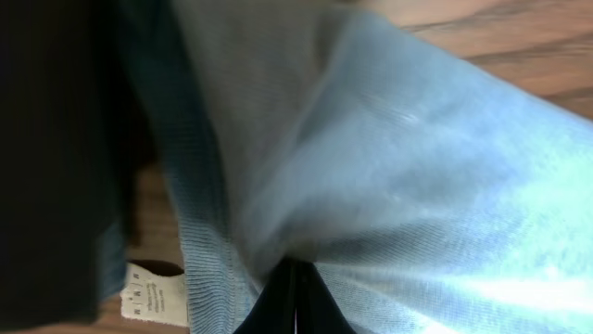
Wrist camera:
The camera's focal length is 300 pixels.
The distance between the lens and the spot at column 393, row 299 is 3.8 in.
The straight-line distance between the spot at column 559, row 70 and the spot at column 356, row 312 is 3.4 in.
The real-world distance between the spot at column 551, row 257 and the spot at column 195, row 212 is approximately 4.1 in.
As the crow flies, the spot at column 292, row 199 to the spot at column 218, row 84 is 1.4 in.
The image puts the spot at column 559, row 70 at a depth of 2.7 in.
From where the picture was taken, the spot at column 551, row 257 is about 3.4 in away.
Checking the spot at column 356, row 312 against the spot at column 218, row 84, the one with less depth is the spot at column 218, row 84.
